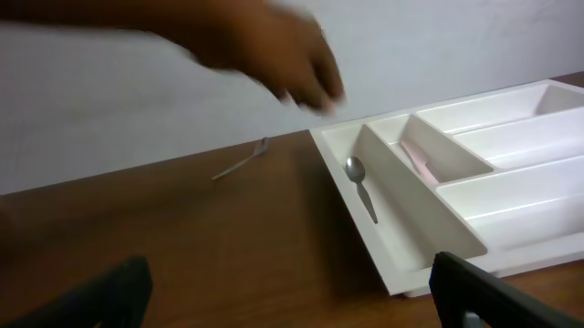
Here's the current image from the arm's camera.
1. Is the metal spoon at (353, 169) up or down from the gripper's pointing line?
Shift down.
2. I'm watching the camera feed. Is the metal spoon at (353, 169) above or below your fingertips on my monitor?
The metal spoon at (353, 169) appears above the fingertips in the shot.
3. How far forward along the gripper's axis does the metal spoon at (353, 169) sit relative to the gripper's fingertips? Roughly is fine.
That'd be 14in.
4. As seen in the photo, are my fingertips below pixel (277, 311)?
No.
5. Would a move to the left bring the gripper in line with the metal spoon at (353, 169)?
No.
